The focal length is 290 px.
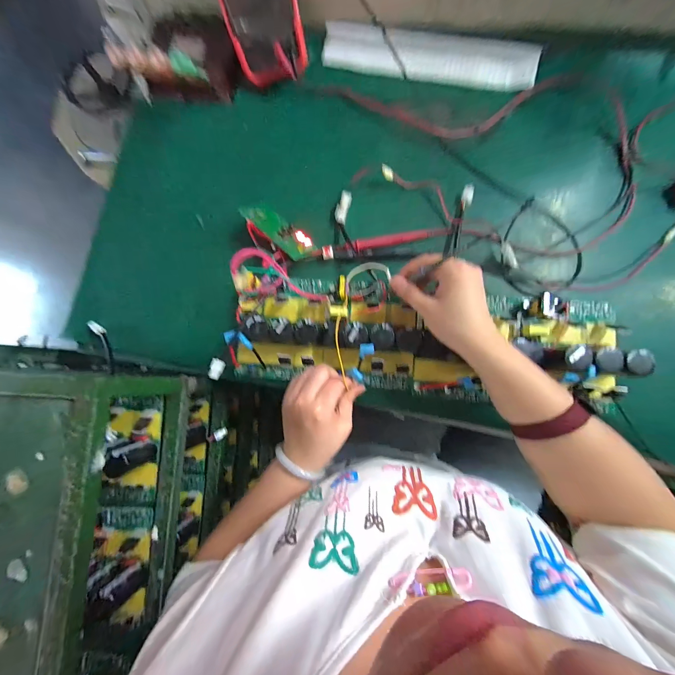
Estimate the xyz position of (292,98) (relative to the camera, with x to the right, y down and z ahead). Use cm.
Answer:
(-6.9, -36.7, 44.7)

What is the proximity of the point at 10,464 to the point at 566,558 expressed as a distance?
1.610ft

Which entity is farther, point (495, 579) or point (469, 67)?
point (469, 67)

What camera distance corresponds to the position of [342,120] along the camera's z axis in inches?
17.59

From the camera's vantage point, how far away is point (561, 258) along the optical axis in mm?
371

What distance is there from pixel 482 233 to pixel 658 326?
34.7 centimetres

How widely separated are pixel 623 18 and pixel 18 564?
0.855m

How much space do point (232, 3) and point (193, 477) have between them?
67.5 centimetres

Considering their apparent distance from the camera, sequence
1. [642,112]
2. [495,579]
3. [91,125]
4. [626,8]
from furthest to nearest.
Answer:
[91,125], [642,112], [626,8], [495,579]

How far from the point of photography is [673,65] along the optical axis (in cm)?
35.8

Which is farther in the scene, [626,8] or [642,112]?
[642,112]

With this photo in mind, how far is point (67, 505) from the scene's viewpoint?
0.826 feet

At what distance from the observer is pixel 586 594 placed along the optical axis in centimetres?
20.1

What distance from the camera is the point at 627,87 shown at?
1.223ft

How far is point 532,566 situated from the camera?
219 millimetres

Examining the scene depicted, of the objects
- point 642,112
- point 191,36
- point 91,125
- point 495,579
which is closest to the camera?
point 495,579

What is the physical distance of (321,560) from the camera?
23.2 centimetres

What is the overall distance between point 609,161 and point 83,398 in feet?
2.178

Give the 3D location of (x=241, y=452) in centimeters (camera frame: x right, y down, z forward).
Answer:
(-19.8, 23.6, 60.1)

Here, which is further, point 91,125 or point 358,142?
point 91,125

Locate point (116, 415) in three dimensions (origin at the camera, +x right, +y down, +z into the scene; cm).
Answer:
(-28.5, 10.1, 37.6)

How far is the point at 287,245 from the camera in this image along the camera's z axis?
0.386 metres

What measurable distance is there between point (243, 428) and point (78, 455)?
0.363 m
